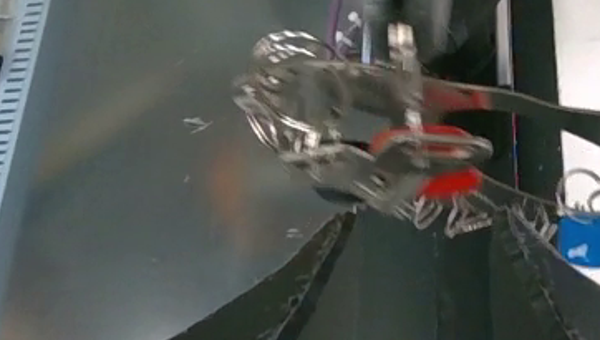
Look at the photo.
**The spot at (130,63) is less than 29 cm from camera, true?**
No.

